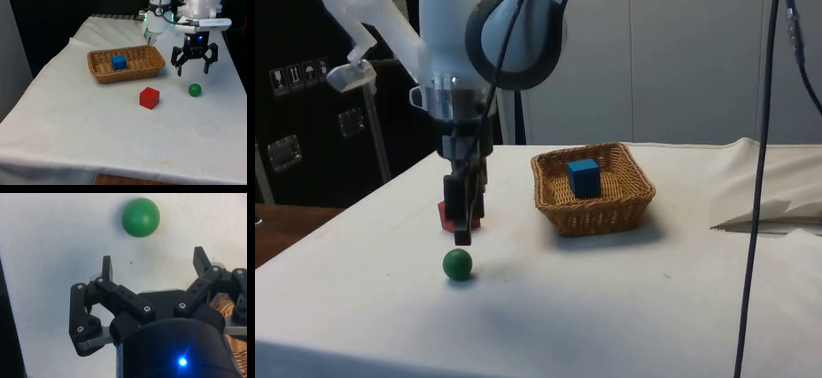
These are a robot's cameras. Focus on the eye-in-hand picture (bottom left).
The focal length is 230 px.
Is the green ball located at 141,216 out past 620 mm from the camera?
No

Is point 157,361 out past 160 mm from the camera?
No

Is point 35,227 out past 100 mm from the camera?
Yes

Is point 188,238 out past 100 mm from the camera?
Yes

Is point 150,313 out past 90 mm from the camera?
Yes

